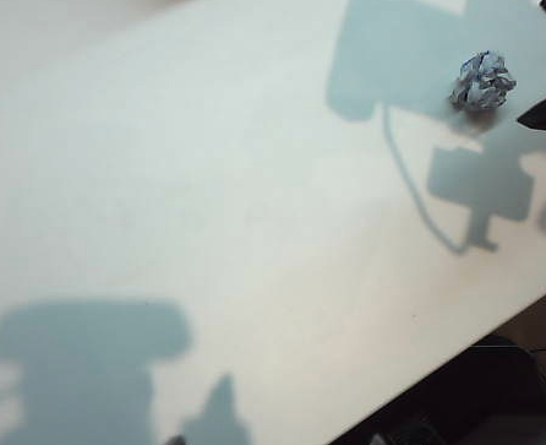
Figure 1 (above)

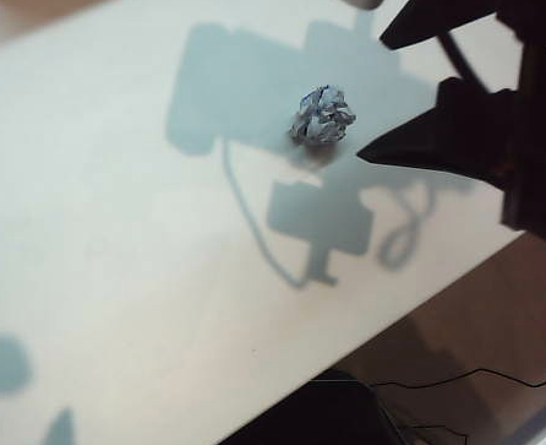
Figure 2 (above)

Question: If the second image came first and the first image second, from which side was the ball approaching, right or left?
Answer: left

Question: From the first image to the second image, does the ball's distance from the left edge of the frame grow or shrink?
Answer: shrink

